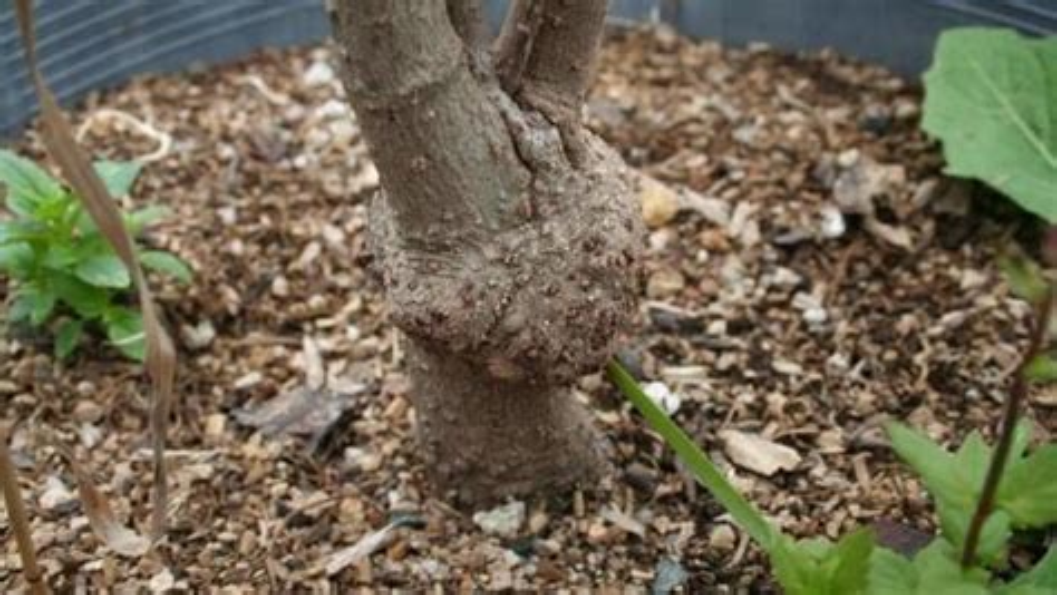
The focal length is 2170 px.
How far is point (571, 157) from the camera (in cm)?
51.7
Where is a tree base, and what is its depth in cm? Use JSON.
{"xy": [498, 433], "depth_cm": 55.8}
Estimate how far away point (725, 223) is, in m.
0.67
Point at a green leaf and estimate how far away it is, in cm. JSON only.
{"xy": [696, 462], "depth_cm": 52.0}
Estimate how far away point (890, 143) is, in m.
0.69
